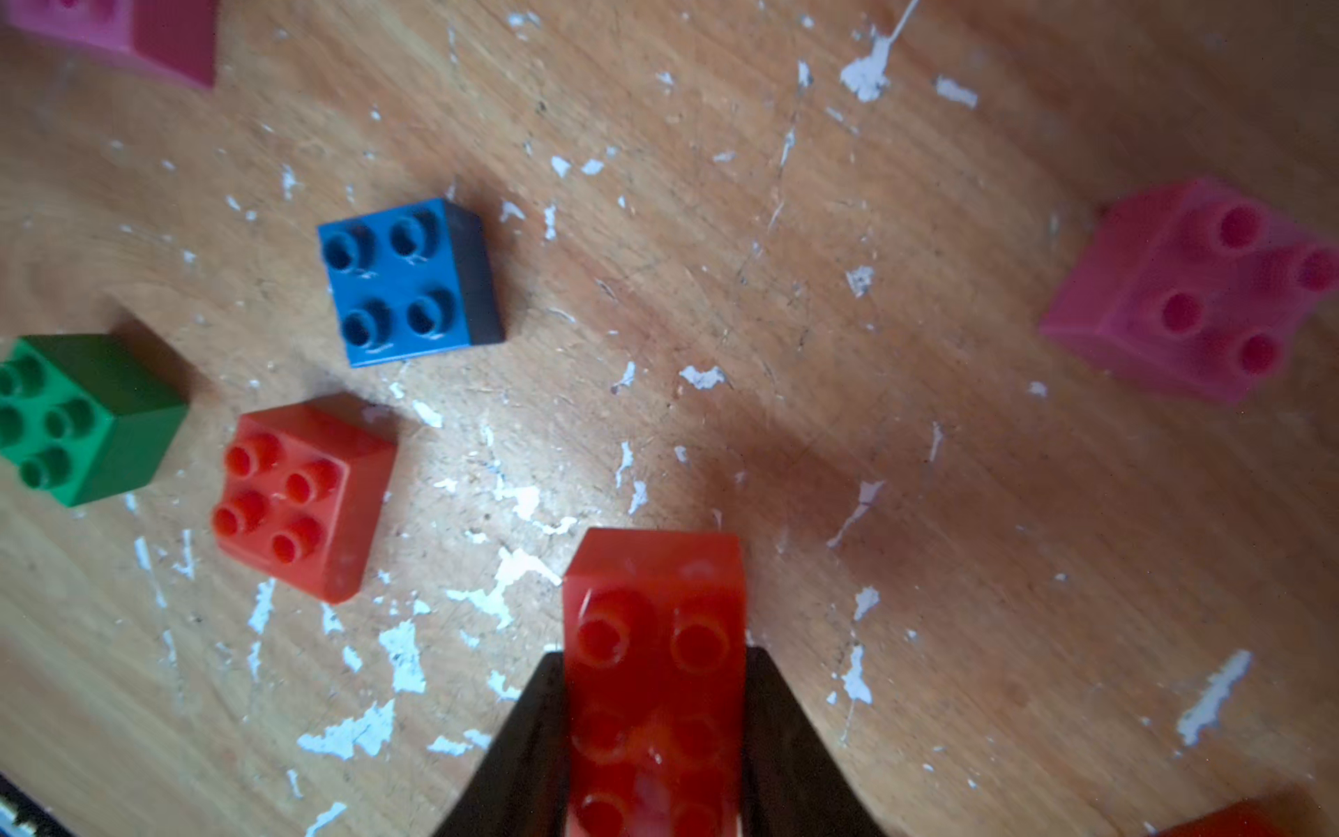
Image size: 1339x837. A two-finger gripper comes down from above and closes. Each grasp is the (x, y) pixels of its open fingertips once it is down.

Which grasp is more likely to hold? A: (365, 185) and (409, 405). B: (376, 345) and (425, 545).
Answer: A

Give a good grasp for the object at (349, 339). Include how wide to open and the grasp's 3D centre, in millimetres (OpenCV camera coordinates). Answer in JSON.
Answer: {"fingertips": [[335, 339], [530, 241]], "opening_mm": 60, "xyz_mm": [-59, -28, 122]}

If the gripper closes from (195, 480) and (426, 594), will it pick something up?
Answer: Yes

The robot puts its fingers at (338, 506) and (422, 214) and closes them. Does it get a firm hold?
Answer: No

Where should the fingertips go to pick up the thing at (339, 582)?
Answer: [[275, 612], [335, 345]]

